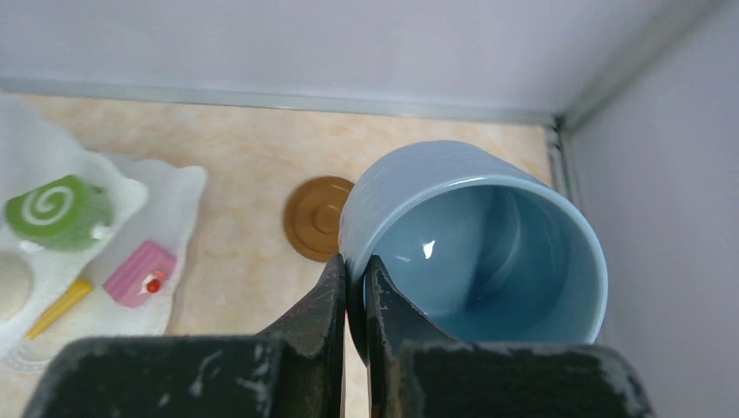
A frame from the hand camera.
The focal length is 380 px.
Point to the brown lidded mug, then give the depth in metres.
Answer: I don't see any brown lidded mug in this image.
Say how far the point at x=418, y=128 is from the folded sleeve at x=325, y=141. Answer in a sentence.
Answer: I can't spot any folded sleeve.
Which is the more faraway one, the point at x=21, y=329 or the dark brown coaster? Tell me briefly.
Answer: Probably the dark brown coaster.
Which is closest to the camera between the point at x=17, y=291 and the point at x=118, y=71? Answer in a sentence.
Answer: It's the point at x=17, y=291.
